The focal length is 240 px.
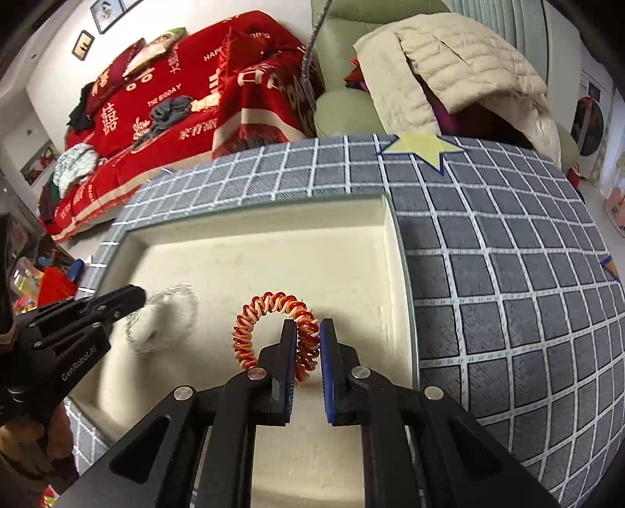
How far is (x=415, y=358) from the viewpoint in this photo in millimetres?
106

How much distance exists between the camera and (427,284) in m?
0.158

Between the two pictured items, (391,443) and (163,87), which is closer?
(391,443)

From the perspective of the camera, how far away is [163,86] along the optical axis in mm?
1014

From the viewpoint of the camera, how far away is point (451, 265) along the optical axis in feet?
0.527

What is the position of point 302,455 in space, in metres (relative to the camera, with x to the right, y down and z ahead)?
(-0.002, 0.112, 0.111)

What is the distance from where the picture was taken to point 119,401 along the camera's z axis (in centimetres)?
14.5

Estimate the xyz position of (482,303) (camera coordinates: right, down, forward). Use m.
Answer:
(0.127, 0.026, 0.138)

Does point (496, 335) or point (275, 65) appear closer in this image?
point (496, 335)

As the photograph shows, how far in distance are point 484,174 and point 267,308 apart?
0.275 metres

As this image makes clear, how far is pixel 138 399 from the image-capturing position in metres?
0.145

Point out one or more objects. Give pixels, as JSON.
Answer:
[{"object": "red-orange-white coiled bracelet", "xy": [264, 309]}]

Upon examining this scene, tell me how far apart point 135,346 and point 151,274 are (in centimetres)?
8.1

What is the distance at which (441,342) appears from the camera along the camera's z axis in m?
0.132

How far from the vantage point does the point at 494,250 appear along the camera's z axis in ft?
0.516

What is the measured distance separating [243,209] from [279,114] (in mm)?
655

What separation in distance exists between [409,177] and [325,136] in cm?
33.2

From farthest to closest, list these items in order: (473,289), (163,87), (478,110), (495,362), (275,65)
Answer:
(163,87), (275,65), (478,110), (473,289), (495,362)
